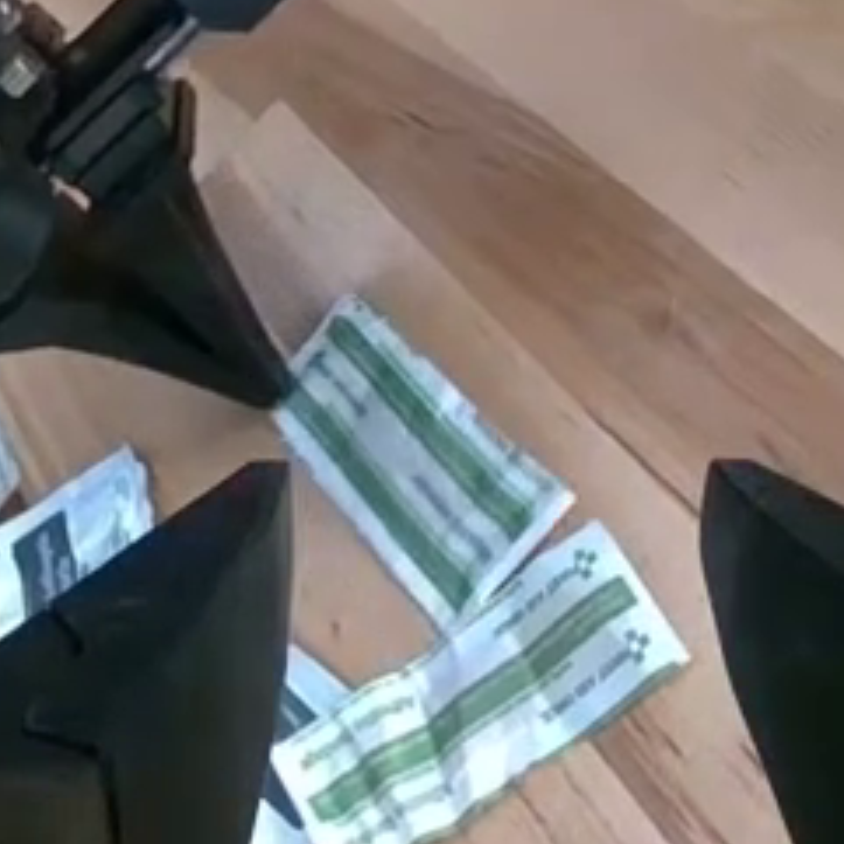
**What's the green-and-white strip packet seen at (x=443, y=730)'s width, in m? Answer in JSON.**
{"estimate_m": 0.030}

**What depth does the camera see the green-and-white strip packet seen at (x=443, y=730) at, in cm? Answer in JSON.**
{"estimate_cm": 23.3}

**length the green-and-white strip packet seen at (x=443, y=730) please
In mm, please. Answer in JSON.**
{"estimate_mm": 87}

